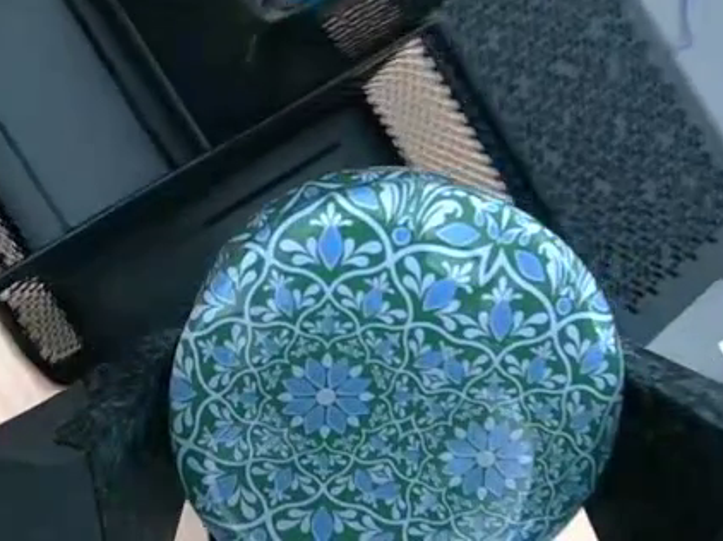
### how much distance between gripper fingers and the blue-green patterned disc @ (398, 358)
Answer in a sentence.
The Euclidean distance from the gripper fingertips to the blue-green patterned disc @ (398, 358) is 39 millimetres.

